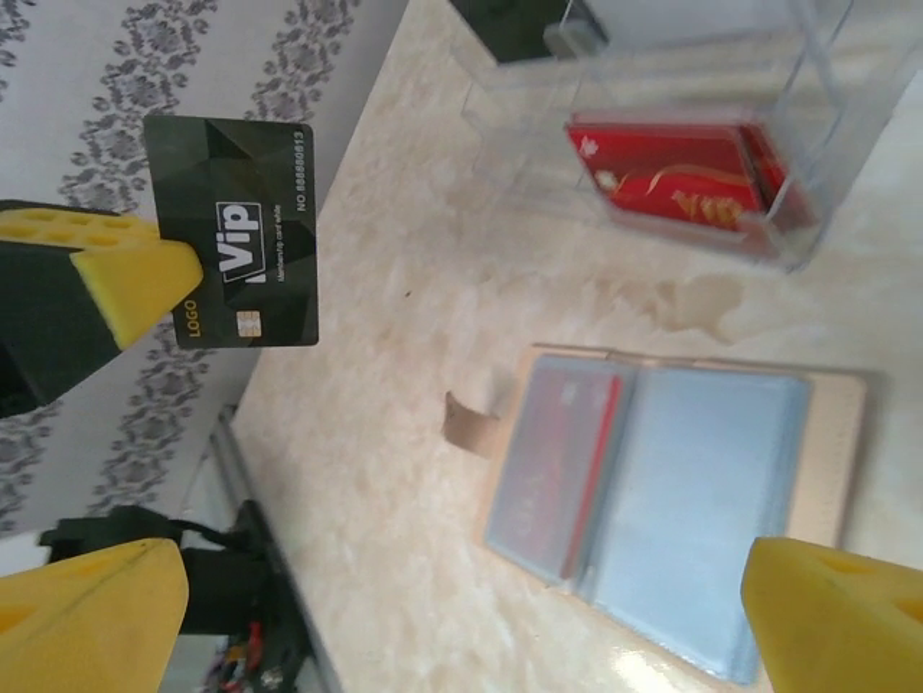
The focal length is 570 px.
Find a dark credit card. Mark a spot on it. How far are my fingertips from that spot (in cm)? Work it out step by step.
Where the fingertips would meet: pixel (465, 567), depth ≈ 9.3 cm
Dark credit card: pixel (232, 179), depth ≈ 19.5 cm
Ahead = object depth - fingertip depth = 19.5 - 9.3 = 10.2 cm
Right of the fingertips ≈ -8.0 cm
Down from the fingertips ≈ -9.5 cm
Straight-line distance = √(ahead² + right² + down²) = √(10.2² + (-8.0)² + (-9.5)²) = 16.1 cm
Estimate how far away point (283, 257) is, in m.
0.21
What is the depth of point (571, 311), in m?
0.28
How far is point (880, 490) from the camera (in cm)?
16.1
